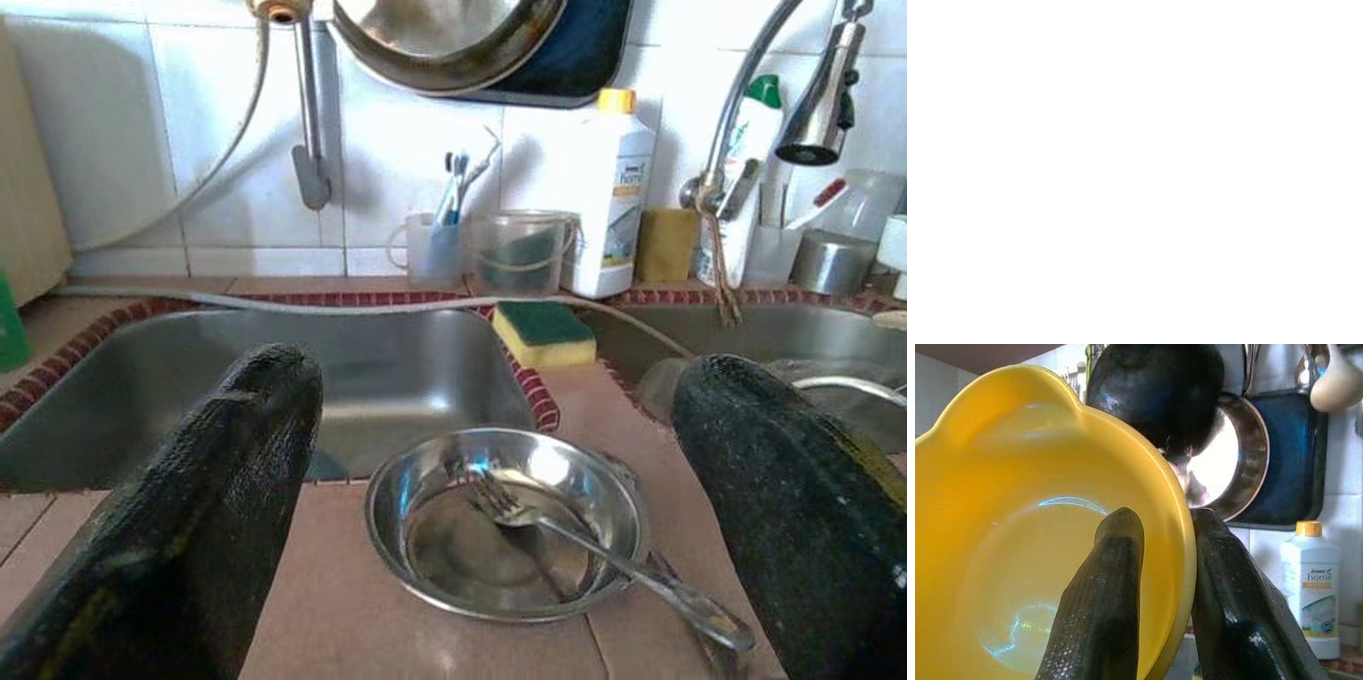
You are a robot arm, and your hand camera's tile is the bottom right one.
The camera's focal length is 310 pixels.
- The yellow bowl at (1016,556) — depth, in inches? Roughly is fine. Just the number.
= 6
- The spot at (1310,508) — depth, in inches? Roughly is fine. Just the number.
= 21
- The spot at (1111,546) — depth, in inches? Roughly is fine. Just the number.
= 3
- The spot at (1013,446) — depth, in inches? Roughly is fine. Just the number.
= 6
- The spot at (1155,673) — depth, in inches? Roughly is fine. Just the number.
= 3
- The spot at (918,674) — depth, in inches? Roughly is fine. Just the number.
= 5
